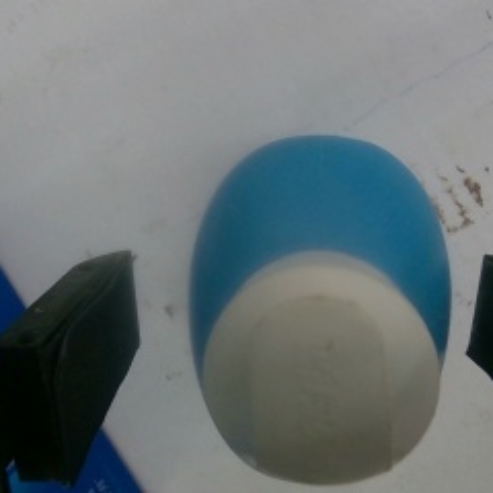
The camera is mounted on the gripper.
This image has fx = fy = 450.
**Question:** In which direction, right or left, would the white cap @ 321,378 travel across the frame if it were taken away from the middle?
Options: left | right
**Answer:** right

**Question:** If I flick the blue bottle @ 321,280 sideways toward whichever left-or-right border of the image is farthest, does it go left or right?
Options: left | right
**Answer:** left

